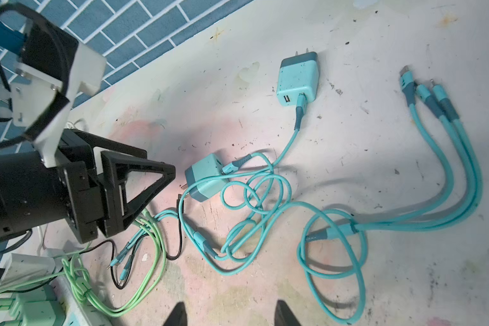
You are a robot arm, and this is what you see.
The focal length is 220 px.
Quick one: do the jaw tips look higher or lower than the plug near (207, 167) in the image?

lower

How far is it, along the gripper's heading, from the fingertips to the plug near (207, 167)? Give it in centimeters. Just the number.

18.3

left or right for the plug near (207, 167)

left

